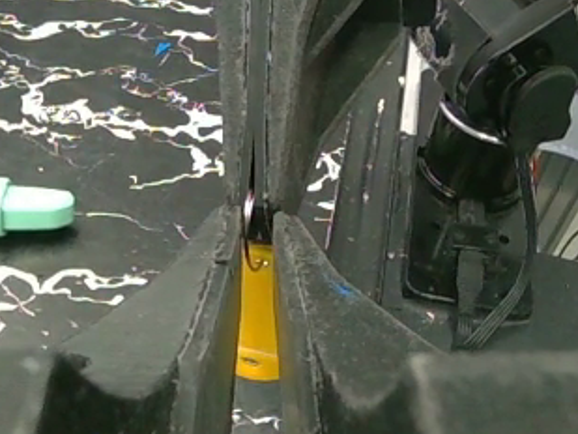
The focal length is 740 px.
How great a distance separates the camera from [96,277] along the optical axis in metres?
0.396

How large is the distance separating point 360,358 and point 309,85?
0.310 ft

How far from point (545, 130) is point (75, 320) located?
26.2 cm

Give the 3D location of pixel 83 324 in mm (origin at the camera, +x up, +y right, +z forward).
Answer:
(-54, -105, 377)

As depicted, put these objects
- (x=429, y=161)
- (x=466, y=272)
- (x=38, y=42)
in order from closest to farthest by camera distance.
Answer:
(x=466, y=272) < (x=429, y=161) < (x=38, y=42)

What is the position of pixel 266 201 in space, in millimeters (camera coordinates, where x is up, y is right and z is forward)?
(3, -5, 151)

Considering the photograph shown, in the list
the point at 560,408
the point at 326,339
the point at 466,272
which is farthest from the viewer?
the point at 466,272

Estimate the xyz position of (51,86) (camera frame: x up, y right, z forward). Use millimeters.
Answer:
(89, -162, 488)

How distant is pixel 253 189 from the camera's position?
15.2cm

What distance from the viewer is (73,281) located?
0.393 m

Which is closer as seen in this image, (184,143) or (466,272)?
(466,272)

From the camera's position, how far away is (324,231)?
434 millimetres

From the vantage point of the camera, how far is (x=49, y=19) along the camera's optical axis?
1.756 ft

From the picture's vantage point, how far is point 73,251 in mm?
405

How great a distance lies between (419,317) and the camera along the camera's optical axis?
0.407 metres

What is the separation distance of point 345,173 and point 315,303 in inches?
14.66

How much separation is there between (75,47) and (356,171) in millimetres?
224

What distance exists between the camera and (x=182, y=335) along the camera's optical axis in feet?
0.284

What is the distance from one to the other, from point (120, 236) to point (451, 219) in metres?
0.193

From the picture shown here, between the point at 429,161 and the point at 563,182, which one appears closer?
the point at 429,161

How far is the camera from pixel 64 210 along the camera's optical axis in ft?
1.306

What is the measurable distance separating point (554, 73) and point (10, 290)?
0.297 m

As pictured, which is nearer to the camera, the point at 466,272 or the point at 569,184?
the point at 466,272
